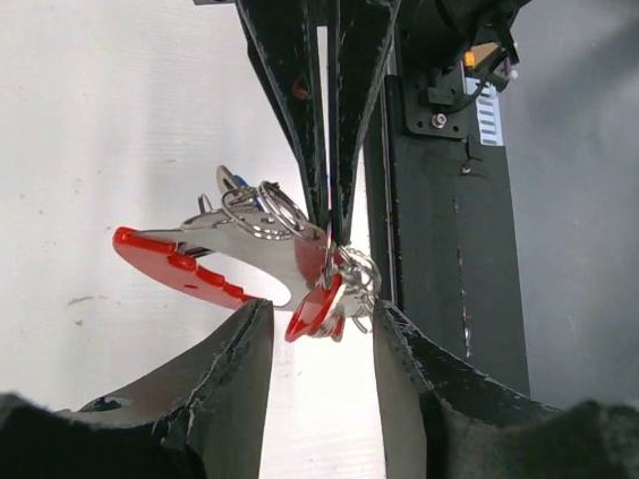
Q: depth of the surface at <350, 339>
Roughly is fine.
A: roughly 41 centimetres
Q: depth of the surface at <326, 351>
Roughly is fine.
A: roughly 41 centimetres
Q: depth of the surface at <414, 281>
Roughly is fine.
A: roughly 45 centimetres
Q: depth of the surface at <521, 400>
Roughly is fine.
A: roughly 8 centimetres
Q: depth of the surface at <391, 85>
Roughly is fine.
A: roughly 48 centimetres
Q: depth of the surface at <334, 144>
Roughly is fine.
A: roughly 14 centimetres
